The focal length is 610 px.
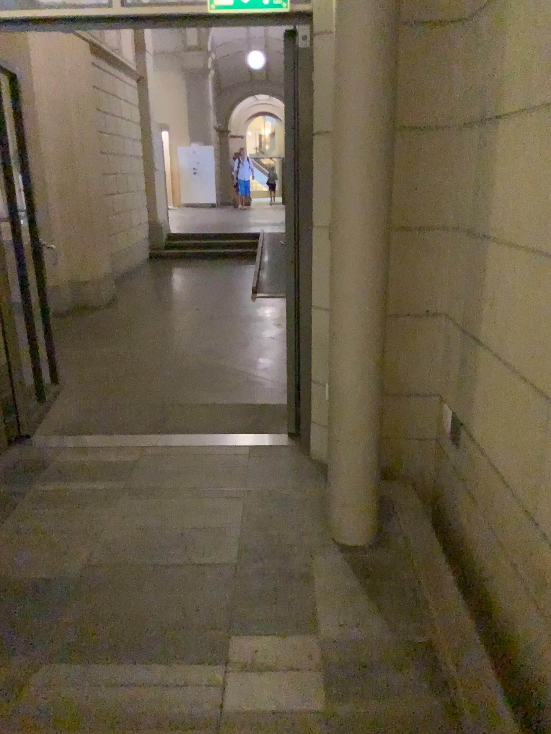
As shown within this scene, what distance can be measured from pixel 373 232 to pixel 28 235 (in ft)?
7.98

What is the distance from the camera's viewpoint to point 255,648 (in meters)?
1.98

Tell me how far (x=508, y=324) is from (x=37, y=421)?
2758 millimetres

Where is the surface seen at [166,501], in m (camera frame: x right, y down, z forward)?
(-0.51, 0.67, 2.86)

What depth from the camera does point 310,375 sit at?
319cm

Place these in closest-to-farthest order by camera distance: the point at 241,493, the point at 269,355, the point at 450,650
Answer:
the point at 450,650 → the point at 241,493 → the point at 269,355

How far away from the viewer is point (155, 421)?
378 cm

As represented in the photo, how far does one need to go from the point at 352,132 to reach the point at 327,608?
1651 millimetres

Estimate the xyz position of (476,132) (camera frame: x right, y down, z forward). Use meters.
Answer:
(0.78, -0.88, 2.34)

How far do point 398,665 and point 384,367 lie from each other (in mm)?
1436

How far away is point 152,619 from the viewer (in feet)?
6.91

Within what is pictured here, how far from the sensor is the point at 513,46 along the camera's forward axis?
1.91m

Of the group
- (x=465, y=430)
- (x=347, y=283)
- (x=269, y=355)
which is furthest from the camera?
(x=269, y=355)

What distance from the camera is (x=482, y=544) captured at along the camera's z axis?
2.27m

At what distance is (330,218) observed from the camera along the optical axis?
2.72m

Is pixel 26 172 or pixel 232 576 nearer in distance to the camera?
pixel 232 576

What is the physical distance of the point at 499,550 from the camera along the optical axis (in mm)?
2105

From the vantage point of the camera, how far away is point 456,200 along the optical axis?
8.25ft

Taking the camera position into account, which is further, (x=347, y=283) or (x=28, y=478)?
(x=28, y=478)

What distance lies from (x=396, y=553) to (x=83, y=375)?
117 inches

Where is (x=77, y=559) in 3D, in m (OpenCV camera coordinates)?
(-0.79, 0.80, 2.44)

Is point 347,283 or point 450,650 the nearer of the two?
point 450,650

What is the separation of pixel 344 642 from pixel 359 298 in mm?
1173
